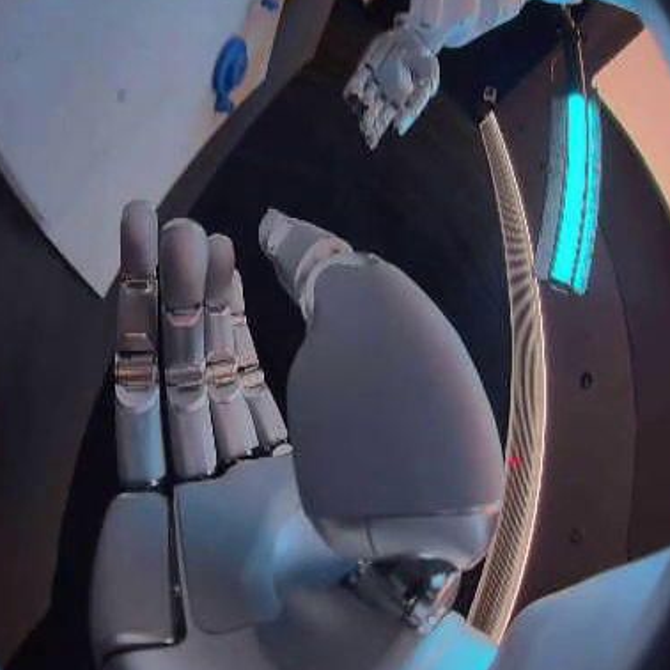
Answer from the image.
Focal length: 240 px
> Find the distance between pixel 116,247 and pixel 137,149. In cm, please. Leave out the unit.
7.7
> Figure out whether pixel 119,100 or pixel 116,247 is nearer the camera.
pixel 119,100
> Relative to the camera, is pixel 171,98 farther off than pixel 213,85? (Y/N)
N
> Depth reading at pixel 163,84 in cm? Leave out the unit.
11.4
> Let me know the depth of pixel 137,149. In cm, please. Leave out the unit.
12.5
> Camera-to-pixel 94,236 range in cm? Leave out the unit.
11.7
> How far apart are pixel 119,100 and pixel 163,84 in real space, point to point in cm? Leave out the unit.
5.1
